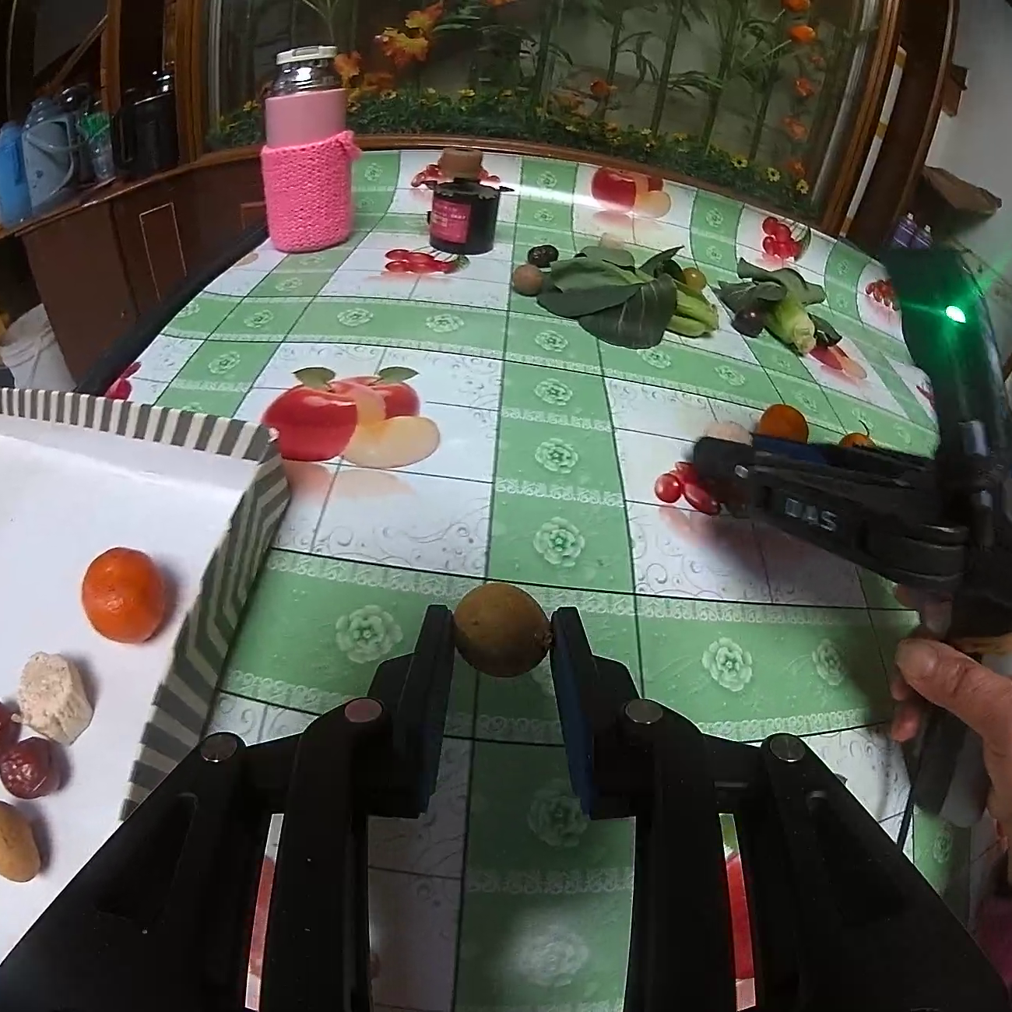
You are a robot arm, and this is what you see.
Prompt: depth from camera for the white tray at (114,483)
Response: Roughly 17cm.

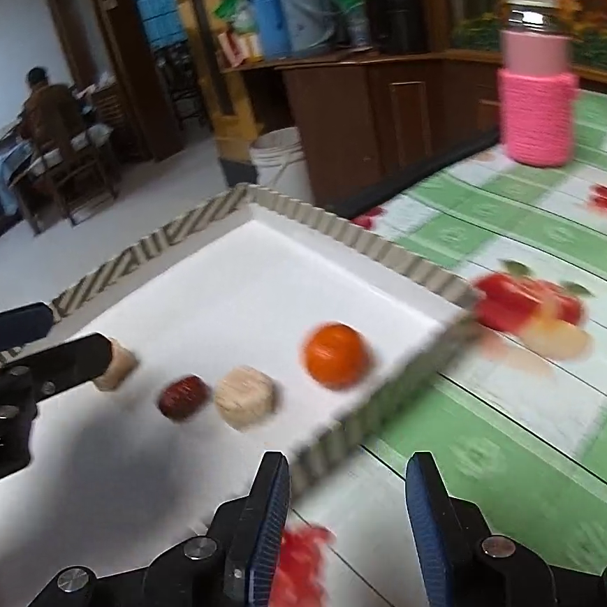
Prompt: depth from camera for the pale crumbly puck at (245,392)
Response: Roughly 21cm.

